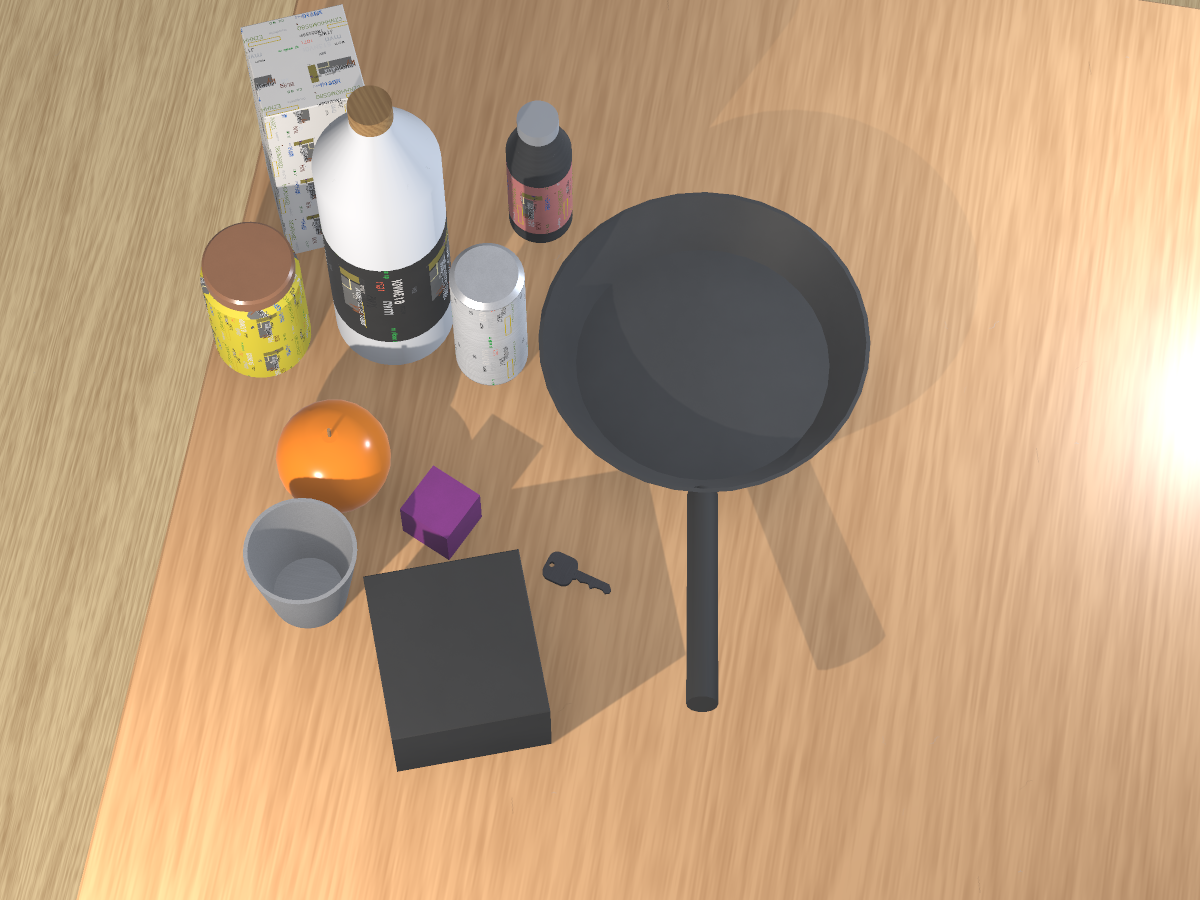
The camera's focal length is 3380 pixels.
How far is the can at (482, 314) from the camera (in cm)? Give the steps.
Real size ≈ 5.2 cm
Opposite edges: (452, 316), (525, 312)
Size in pixels = √((525 - 452)² + (316 - 312)²) = 73 px
Distance = focal length · real size / size in pixels = 3380 · 5.2 / 73 = 240.8 cm
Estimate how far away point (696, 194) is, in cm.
248.8
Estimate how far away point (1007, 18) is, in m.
2.599
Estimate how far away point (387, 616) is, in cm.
232.9
